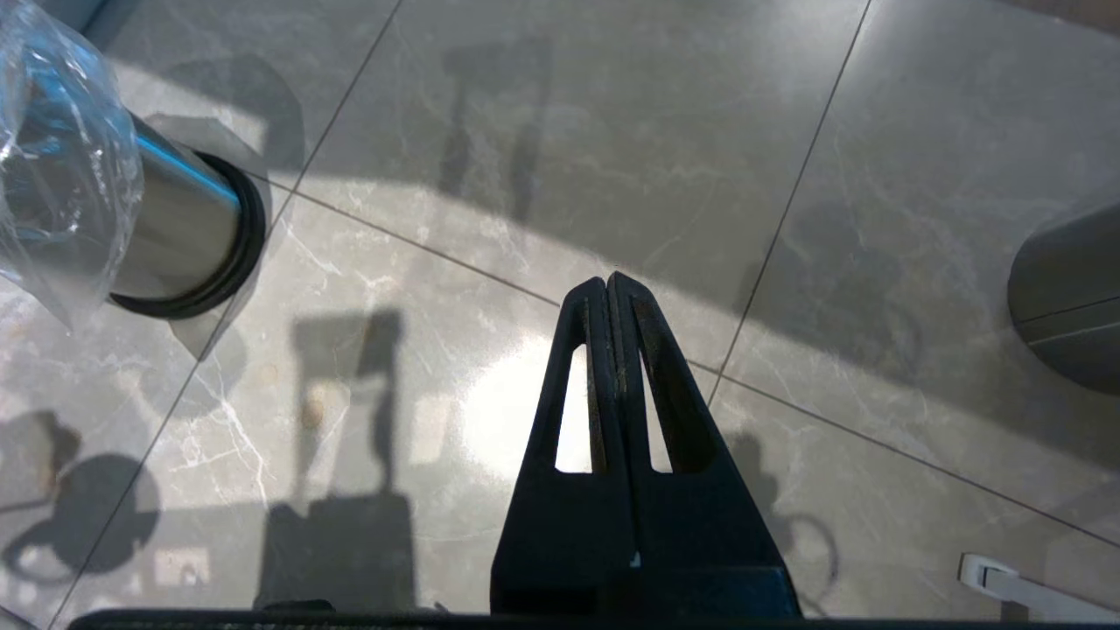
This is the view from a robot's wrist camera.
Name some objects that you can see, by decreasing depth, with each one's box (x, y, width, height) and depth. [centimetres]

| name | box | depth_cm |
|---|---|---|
| metal trash can | [110, 116, 158, 203] | 63.2 |
| gray cylindrical bin | [1008, 202, 112, 192] | 56.9 |
| gray cylindrical bin | [0, 0, 267, 330] | 48.6 |
| clear plastic bag | [0, 0, 144, 330] | 46.6 |

